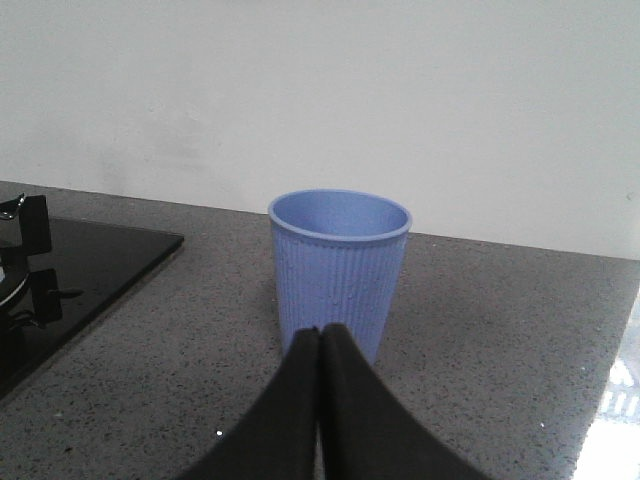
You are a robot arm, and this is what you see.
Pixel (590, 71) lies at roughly 19 in from the camera.
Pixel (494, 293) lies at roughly 17 in from the camera.
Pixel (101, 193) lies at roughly 24 in from the camera.
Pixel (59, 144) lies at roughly 24 in from the camera.
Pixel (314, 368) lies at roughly 4 in from the camera.
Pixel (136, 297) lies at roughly 15 in from the camera.
